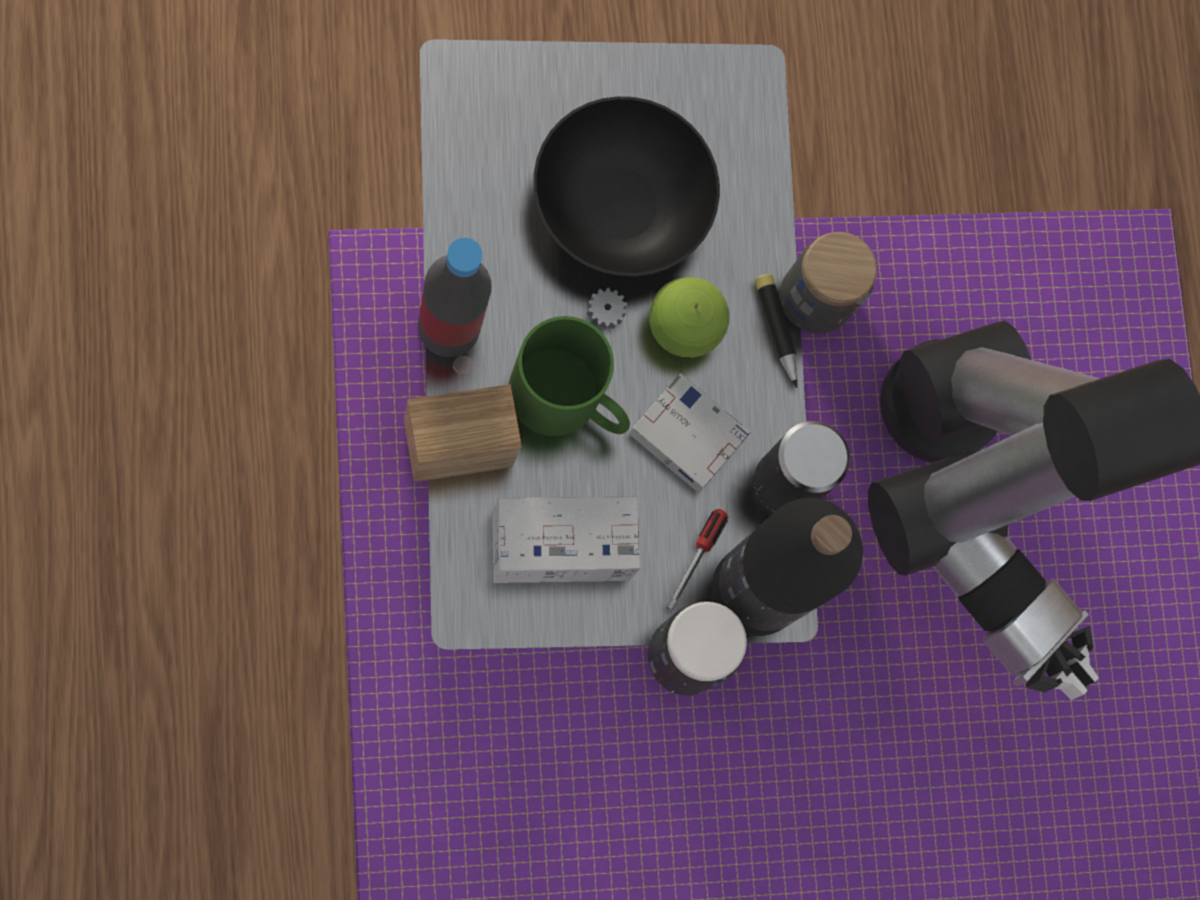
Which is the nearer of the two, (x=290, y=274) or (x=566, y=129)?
(x=566, y=129)

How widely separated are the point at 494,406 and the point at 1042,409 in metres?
0.491

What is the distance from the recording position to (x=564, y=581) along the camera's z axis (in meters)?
2.000

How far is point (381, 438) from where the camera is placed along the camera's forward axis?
201.0cm

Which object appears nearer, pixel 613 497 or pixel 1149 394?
pixel 1149 394

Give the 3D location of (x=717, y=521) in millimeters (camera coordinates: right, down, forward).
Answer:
(111, 67, 2017)

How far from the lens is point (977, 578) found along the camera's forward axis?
6.276 feet

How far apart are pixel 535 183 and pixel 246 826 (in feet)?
3.767

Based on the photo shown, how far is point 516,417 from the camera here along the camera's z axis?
203.0 cm

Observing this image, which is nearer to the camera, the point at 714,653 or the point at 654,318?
the point at 714,653

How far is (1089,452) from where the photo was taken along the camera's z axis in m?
1.653

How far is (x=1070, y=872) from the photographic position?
2.007 m

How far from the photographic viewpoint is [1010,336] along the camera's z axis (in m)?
1.965

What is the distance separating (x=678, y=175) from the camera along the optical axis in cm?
208.4

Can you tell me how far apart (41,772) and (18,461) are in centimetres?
41.4

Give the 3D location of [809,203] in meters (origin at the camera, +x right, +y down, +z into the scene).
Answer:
(0.301, -0.354, 3.081)

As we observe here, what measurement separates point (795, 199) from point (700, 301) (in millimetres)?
1114
